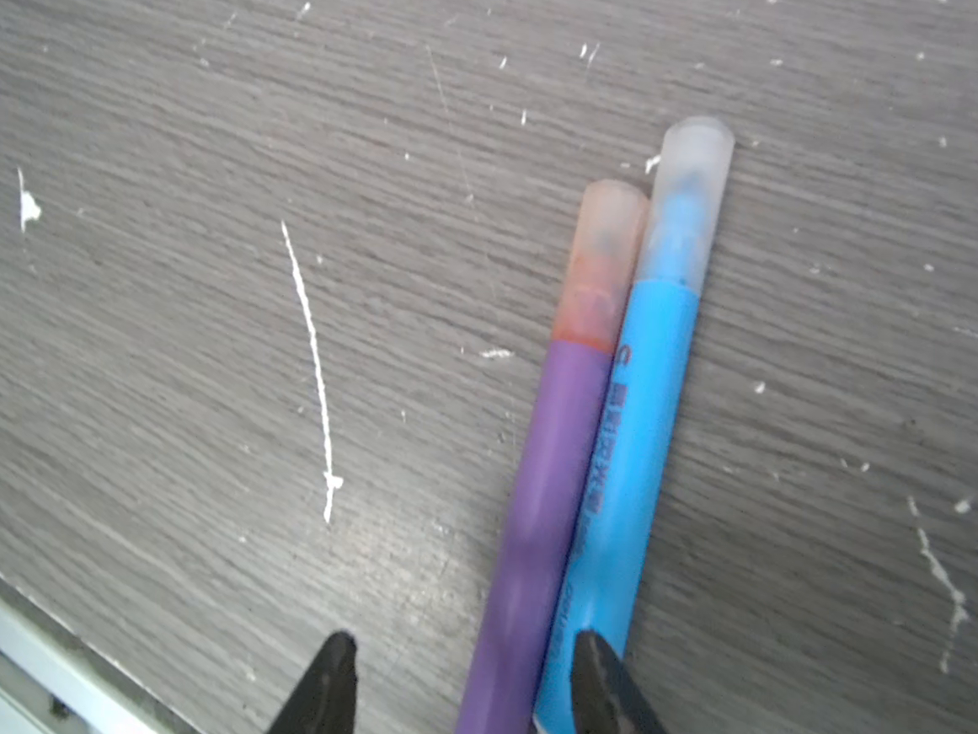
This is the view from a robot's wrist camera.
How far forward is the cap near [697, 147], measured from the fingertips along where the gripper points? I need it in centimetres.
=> Roughly 7 centimeters ahead of the tips.
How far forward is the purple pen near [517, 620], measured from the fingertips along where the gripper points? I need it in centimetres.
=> Roughly 2 centimeters ahead of the tips.
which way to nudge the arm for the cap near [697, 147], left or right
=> Right!
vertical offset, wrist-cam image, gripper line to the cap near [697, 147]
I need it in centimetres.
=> It's 7 centimeters up.
